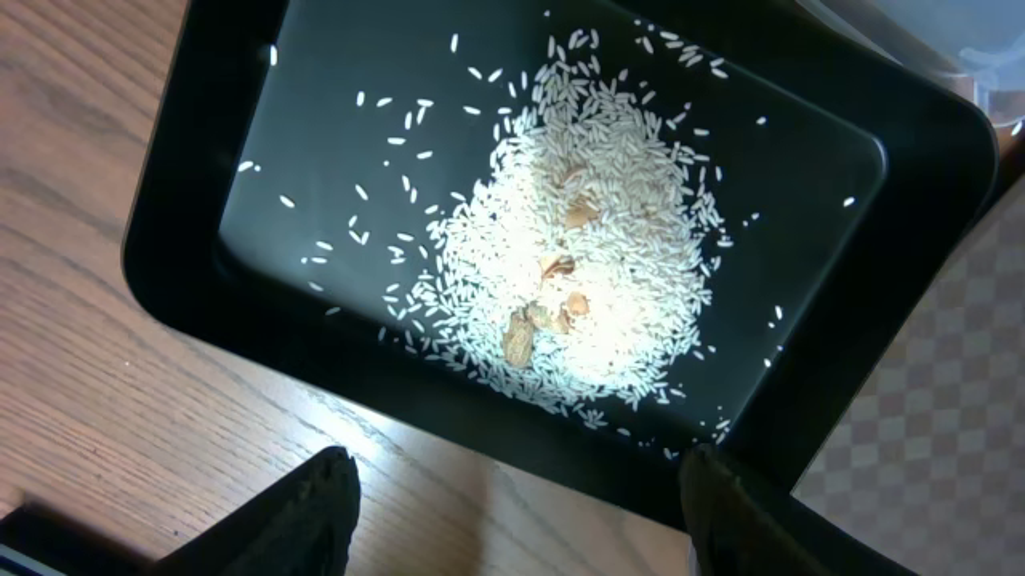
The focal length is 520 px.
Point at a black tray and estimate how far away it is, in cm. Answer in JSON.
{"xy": [191, 240], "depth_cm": 21.3}
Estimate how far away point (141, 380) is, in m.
0.244
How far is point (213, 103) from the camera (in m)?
0.195
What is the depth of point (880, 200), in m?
0.219
